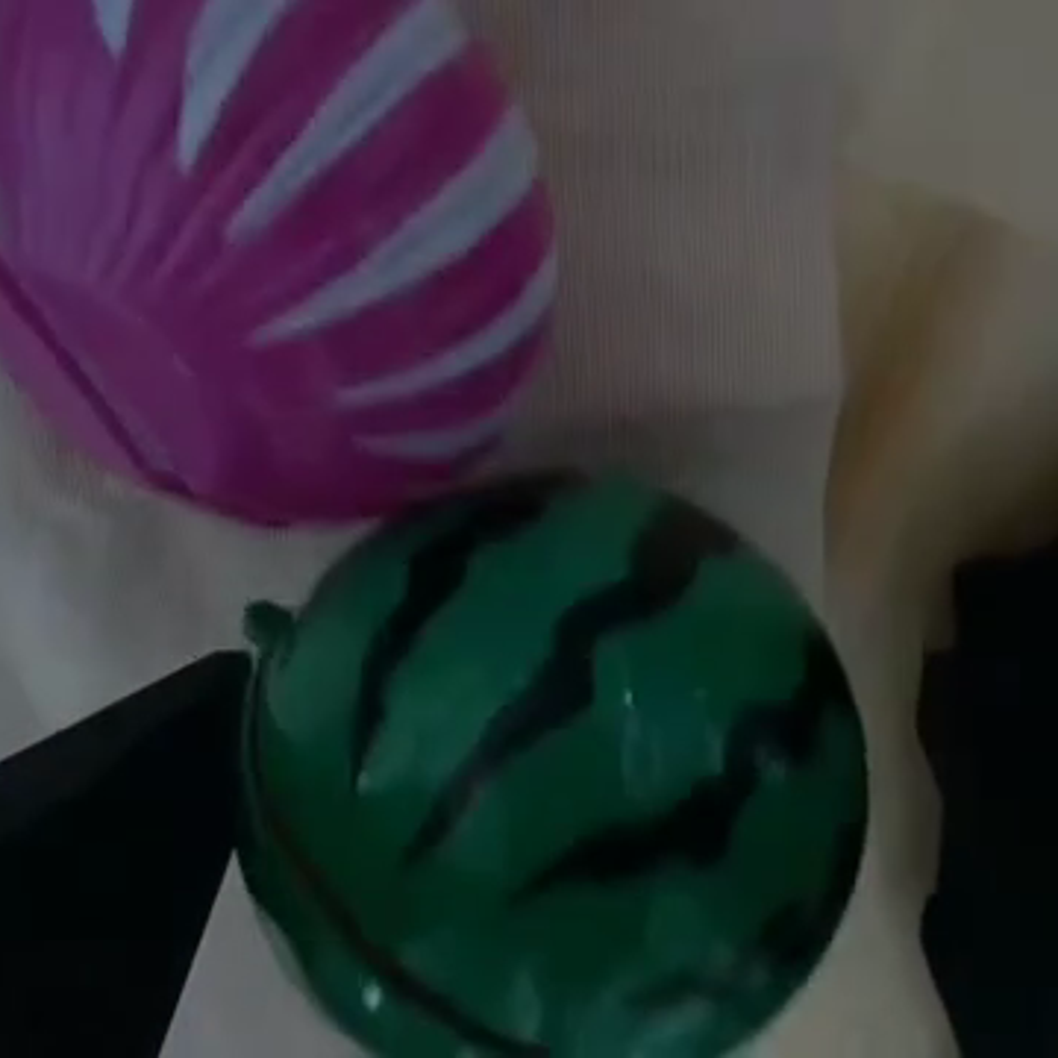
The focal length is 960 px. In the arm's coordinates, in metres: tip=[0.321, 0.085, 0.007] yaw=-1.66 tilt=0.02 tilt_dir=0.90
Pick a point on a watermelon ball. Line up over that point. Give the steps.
Watermelon ball: at (556, 768)
Going straight down, the gripper lands at: (596, 702)
Offset right in the picture ≈ -0.005 m
Offset up in the picture ≈ 0.010 m, after correcting for the viewing angle (in raw pixels, the point is below the landing spot)
Picture right, in the arm's axes = (cos(yaw), sin(yaw)) = (cos(-1.66), sin(-1.66)) = (-0.089, -0.996)
Picture up, in the arm's axes = (-sin(yaw), cos(yaw)) = (0.996, -0.089)
Move = offset right · picture right + offset up · picture up = -0.005 · (-0.089, -0.996) + 0.010 · (0.996, -0.089) = (0.010, 0.004) m
Target = tip + move = (0.321, 0.085) + (0.010, 0.004) = (0.331, 0.089) m
Length of the move = √(0.010² + 0.004²) = 0.011 m
Already lined up (within 0.02 m)? 0.011 < 0.02, so yes
